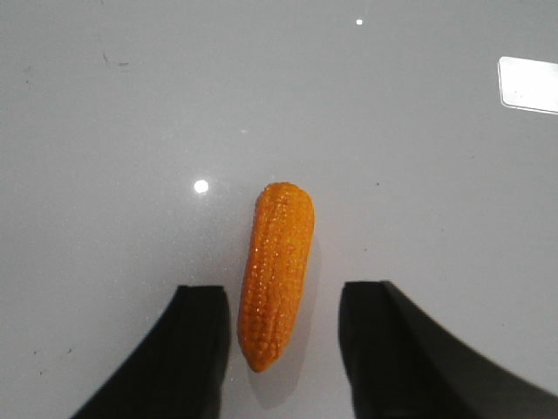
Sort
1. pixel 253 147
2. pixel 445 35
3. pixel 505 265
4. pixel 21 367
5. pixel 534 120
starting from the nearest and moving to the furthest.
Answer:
1. pixel 21 367
2. pixel 505 265
3. pixel 253 147
4. pixel 534 120
5. pixel 445 35

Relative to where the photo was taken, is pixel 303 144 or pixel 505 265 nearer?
pixel 505 265

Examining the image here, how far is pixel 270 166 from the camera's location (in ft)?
1.244

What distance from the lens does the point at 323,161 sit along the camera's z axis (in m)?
0.383

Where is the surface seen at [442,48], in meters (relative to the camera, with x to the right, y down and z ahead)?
(0.177, -0.161, 0.461)

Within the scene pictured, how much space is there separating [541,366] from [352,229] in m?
0.161

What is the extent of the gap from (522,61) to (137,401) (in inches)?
19.93

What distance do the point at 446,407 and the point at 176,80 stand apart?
0.405m

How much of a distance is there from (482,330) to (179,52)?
37.5 cm

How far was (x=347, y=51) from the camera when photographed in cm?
45.6

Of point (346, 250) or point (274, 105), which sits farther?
point (274, 105)

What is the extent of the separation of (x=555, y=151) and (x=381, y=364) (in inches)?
15.54

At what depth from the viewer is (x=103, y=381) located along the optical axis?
11.38 inches

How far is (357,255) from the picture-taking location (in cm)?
33.9

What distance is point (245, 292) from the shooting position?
28.2cm

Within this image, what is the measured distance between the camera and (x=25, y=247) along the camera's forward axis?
1.096 ft

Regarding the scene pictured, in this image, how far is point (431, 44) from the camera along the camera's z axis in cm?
46.4

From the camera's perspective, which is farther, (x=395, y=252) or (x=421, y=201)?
(x=421, y=201)

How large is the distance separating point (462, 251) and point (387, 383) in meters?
0.289

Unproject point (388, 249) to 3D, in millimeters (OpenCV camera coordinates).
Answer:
(89, 40, 342)

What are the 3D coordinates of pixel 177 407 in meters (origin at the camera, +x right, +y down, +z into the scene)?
(-0.017, 0.035, 0.074)

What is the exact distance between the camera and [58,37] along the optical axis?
1.487 ft

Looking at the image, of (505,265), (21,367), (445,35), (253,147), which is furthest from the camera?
(445,35)
